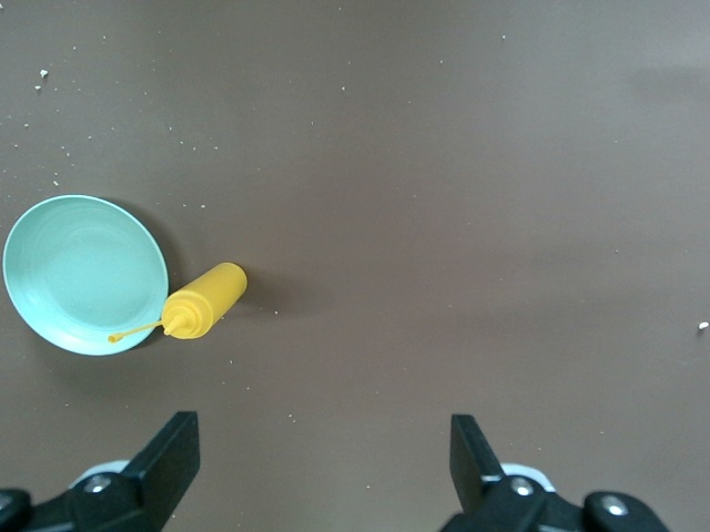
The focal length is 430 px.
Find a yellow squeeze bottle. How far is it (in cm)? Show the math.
Position in the image: (193, 309)
Edges: (191, 281), (216, 321)
Size in the image = √((216 − 191)² + (321 − 281)²) = 47 px
Real size ≈ 4.6 cm
Depth = focal length × real size / size in the image = 430 × 4.6 / 47 = 42.1 cm
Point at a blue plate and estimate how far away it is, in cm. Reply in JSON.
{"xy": [84, 272], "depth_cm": 53.1}
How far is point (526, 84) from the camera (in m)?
0.48
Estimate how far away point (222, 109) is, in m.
0.49
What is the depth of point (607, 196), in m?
0.51
